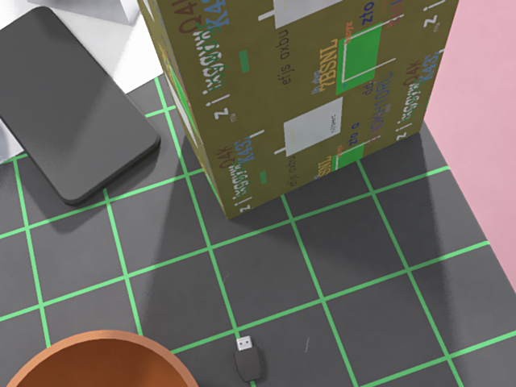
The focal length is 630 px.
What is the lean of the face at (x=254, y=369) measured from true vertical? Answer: 84 degrees
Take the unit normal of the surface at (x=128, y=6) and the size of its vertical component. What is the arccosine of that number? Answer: 90 degrees
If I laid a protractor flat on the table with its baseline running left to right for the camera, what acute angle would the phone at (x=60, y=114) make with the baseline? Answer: 51 degrees
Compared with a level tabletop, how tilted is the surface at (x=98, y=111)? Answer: 0 degrees
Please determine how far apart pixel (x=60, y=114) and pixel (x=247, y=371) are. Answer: 21.6 cm
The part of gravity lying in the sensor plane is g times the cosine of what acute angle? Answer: 65 degrees
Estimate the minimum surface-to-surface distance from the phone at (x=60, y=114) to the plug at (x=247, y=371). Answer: 13.3 cm
